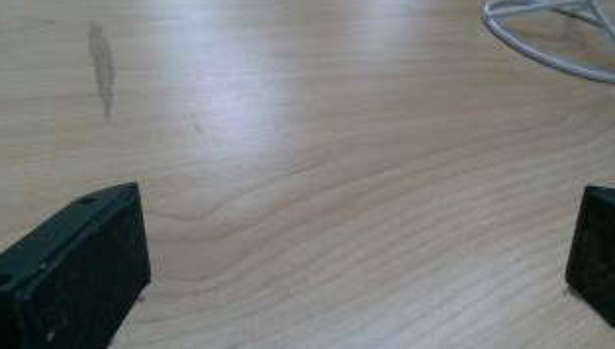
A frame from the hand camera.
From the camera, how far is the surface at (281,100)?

Roughly 0.212 m

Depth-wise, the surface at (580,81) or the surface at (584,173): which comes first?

The surface at (584,173)

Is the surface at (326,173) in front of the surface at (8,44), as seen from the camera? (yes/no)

Yes

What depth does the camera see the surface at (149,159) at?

Roughly 0.168 m

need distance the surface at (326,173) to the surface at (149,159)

Roughly 0.071 m

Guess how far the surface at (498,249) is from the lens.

Roughly 0.161 m

